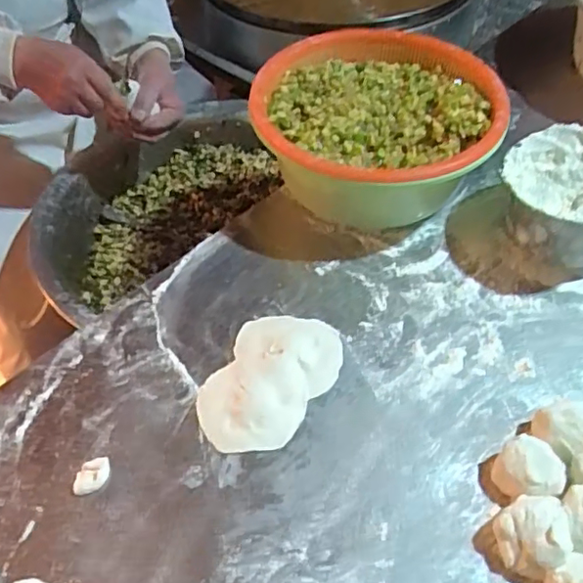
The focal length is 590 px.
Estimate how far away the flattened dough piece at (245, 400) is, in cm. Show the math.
Edges: (195, 406), (307, 406)
Real size ~ 10.1 cm
Size in pixels = 307 - 195 = 112 px
Distance = focal length * real size / size in pixels = 590 * 10.1 / 112 = 53.2 cm
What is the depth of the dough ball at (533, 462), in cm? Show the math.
Edges: (491, 468), (566, 468)
Real size ~ 6.0 cm
Size in pixels = 566 - 491 = 75 px
Distance = focal length * real size / size in pixels = 590 * 6.0 / 75 = 47.2 cm
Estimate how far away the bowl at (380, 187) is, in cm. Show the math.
Edges: (248, 115), (510, 115)
Real size ~ 30.6 cm
Size in pixels = 510 - 248 = 262 px
Distance = focal length * real size / size in pixels = 590 * 30.6 / 262 = 68.9 cm
